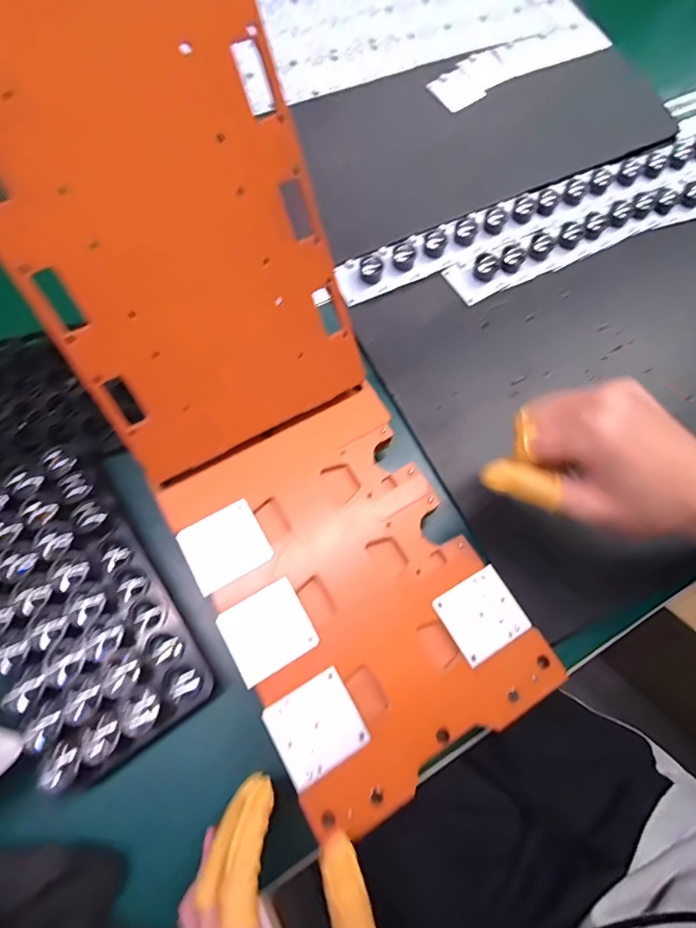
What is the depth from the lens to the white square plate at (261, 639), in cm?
27.5
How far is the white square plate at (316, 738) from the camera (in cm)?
25.9
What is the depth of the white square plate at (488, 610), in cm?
28.4
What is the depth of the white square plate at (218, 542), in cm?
29.2
